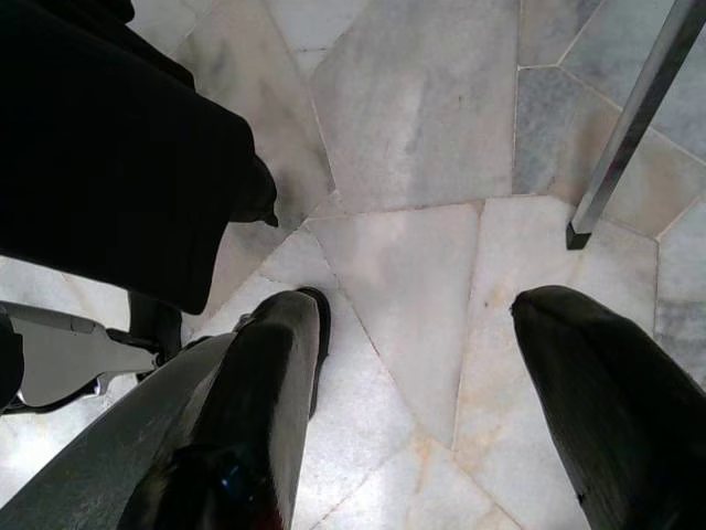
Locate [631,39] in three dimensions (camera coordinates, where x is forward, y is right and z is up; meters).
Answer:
(0.583, 0.364, 0.290)

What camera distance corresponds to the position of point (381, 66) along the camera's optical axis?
0.615 m

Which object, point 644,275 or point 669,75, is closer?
point 669,75

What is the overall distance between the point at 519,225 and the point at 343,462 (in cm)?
40.9

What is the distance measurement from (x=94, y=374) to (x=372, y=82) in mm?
493

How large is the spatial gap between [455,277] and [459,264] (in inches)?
0.75

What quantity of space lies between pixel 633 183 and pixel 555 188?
10.1 cm

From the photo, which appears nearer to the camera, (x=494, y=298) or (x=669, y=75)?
(x=669, y=75)

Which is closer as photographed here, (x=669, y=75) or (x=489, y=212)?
(x=669, y=75)

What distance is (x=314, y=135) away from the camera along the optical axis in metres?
0.626

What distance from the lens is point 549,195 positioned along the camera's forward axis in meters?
0.598

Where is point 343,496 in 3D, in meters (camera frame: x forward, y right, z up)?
(0.632, -0.015, -0.335)

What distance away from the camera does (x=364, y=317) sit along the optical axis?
0.622 meters

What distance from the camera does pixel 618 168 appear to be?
468 mm

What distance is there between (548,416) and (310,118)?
1.942 feet

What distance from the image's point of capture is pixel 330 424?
63.0 cm

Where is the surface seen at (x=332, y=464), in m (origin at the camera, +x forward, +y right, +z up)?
(0.631, -0.031, -0.289)

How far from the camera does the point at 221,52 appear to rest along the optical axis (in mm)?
635

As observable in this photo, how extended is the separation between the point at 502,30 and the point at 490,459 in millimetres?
585

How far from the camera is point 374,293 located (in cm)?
62.0

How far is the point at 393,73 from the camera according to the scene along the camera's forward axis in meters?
0.614
